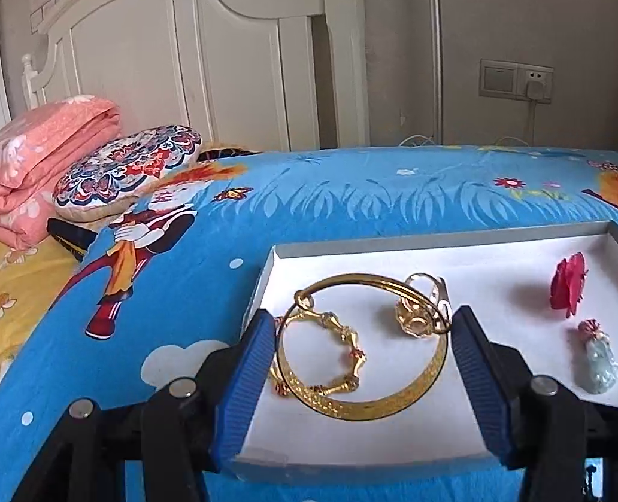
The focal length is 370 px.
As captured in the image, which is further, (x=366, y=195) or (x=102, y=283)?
(x=366, y=195)

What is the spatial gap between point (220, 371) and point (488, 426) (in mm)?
66

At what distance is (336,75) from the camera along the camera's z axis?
75.9cm

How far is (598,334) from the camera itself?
174 mm

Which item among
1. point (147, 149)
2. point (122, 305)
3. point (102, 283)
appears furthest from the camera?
point (147, 149)

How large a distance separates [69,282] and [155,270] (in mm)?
112

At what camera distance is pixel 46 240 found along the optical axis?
31.64 inches

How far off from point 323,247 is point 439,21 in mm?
605

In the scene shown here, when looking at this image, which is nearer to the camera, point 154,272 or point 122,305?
point 122,305

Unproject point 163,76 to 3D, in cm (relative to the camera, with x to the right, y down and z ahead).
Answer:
(-44.6, -49.8, 94.4)

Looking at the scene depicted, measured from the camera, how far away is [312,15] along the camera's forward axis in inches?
28.29

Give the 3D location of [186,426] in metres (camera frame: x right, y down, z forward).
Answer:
(-0.027, 0.037, 0.069)

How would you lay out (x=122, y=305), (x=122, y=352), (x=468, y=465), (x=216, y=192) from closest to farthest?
(x=468, y=465), (x=122, y=352), (x=122, y=305), (x=216, y=192)

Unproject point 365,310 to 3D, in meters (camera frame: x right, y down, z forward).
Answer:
(0.038, 0.041, 0.250)

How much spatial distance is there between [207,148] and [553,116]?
34.96 inches

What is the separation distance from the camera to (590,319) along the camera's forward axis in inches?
7.35

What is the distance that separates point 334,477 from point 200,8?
3.346 ft

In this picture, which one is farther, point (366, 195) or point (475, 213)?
point (366, 195)

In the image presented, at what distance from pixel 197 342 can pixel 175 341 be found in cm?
1.9

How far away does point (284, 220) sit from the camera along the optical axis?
1.237ft

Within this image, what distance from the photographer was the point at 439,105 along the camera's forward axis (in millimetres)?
697

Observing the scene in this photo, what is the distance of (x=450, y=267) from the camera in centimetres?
27.0

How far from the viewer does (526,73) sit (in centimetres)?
64.9
